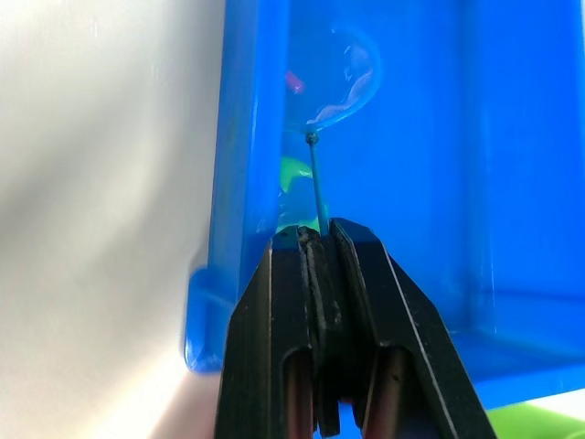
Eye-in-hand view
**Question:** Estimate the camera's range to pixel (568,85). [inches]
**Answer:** About 7.8 in from the camera.

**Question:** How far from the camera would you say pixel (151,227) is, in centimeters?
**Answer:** Roughly 15.4 cm from the viewpoint.

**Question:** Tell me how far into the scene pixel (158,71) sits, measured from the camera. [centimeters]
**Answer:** 16.3 cm from the camera.

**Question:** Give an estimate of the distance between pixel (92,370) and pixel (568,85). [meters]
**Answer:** About 0.275 m, straight-line.

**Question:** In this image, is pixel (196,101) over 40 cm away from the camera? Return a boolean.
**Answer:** false

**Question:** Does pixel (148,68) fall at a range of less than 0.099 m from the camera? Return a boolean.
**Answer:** false

